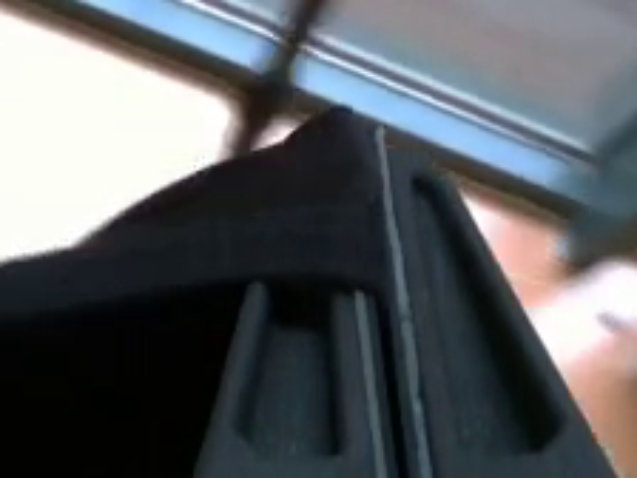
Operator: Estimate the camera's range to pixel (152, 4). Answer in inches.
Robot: 53.9 inches.
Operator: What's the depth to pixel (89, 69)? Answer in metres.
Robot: 1.334 metres.
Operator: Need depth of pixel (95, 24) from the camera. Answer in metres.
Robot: 1.354 metres.
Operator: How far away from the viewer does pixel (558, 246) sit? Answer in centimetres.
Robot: 153.0 centimetres.
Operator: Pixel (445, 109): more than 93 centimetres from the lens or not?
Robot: Yes.
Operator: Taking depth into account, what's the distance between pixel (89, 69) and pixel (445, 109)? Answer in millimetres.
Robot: 567 millimetres.
